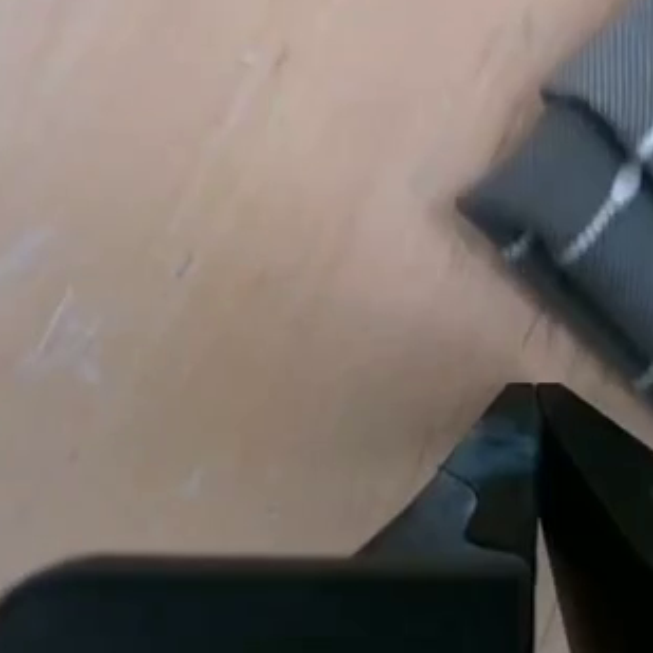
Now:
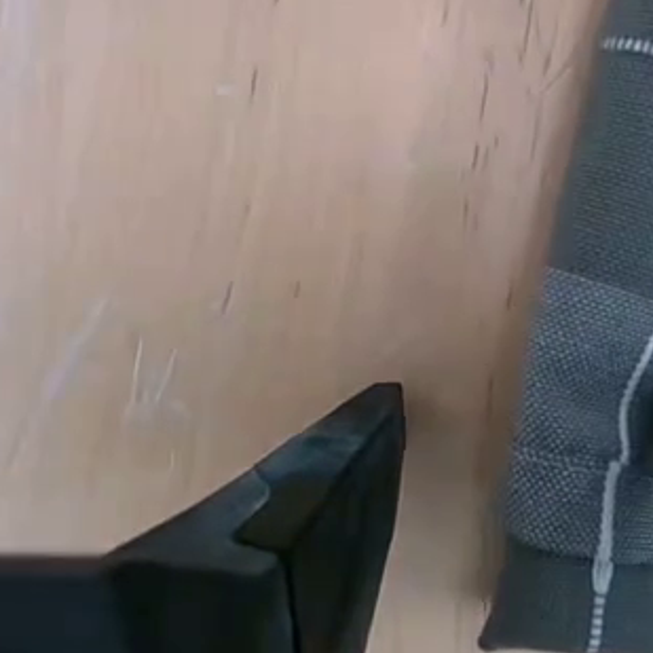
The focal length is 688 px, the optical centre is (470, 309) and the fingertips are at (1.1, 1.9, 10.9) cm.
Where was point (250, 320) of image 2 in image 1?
[207, 280]
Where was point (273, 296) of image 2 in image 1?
[241, 269]
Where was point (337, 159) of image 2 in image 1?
[343, 152]
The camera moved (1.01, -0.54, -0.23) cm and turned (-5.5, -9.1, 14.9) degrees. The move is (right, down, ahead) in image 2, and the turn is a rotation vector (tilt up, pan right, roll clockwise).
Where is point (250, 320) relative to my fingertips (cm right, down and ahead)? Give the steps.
Match in image 1: (207, 280)
Lens distortion: small
Corrected for the turn = (207, 280) rotated by (5.5, 9.1, -14.9) degrees = (317, 269)
Parallax in x = 317 − 250 = 67 px
Pixels from centre = 317 − 470 = -153 px
Depth = (focal length × move right − pixels from centre × move ahead) ÷ parallax = (688 × 1.01 − (-153) × (-0.23)) ÷ 67 = (694.88 − 35.19) ÷ 67 = 659.69 ÷ 67 = 9.8 cm
Right of the camera = (x − centre x) × depth ÷ focal length = (250 − 470) × 9.8 ÷ 688 = -3.1 cm
Down from the camera = (y − centre y) × depth ÷ focal length = (320 − 309) × 9.8 ÷ 688 = 0.2 cm
Offset = (right, down, depth) − fingertips = (-3.1, 0.2, 9.8) − (1.1, 1.9, 10.9) = (-4.2, -1.7, -1.1) cm
Between the fingers? no
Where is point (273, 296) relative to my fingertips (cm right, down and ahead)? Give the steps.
Match in image 1: (241, 269)
Lens distortion: small
Corrected for the turn = (241, 269) rotated by (5.5, 9.1, -14.9) degrees = (344, 250)
Parallax in x = 344 − 273 = 71 px
Pixels from centre = 344 − 470 = -126 px
Depth = (focal length × move right − pixels from centre × move ahead) ÷ parallax = (688 × 1.01 − (-126) × (-0.23)) ÷ 71 = (694.88 − 28.98) ÷ 71 = 665.9 ÷ 71 = 9.4 cm
Right of the camera = (x − centre x) × depth ÷ focal length = (273 − 470) × 9.4 ÷ 688 = -2.7 cm
Down from the camera = (y − centre y) × depth ÷ focal length = (296 − 309) × 9.4 ÷ 688 = -0.2 cm
Offset = (right, down, depth) − fingertips = (-2.7, -0.2, 9.4) − (1.1, 1.9, 10.9) = (-3.8, -2.1, -1.5) cm
Between the fingers? no
